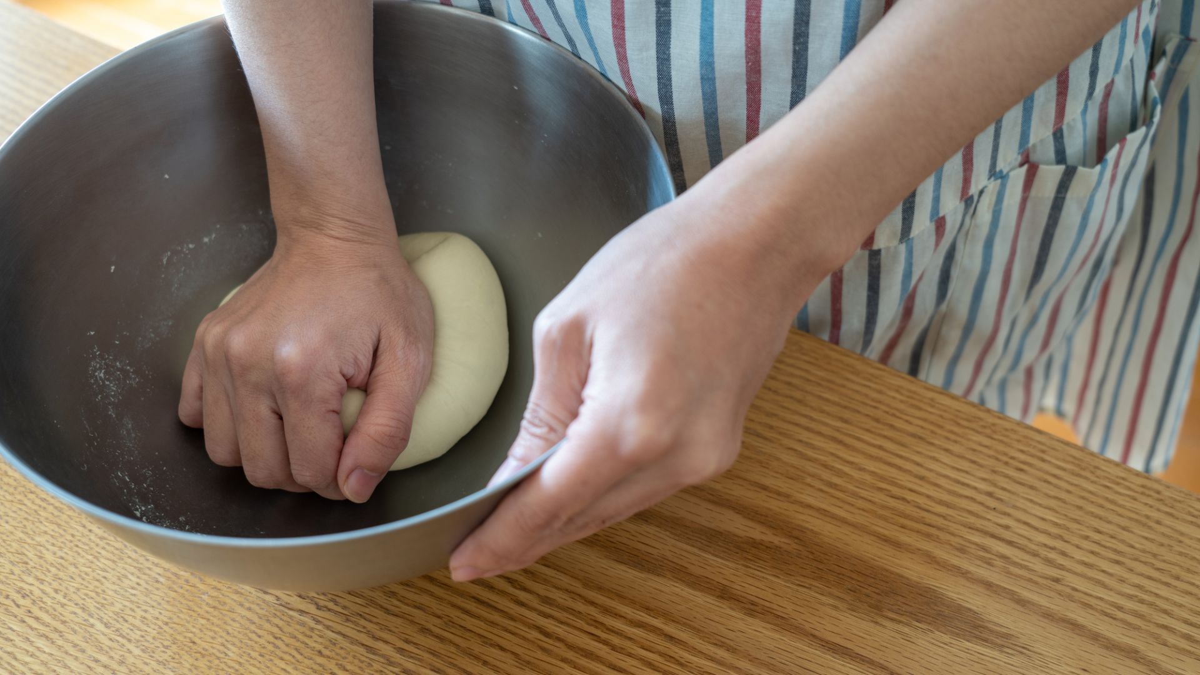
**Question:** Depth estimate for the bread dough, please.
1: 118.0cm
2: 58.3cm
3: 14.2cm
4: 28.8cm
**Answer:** 2

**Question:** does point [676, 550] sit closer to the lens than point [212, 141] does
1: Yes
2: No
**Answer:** 1

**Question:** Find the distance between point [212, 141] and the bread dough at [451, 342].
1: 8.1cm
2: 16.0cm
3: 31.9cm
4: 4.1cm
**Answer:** 2

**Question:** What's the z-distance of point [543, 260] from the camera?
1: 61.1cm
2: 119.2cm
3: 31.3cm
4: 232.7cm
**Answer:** 1

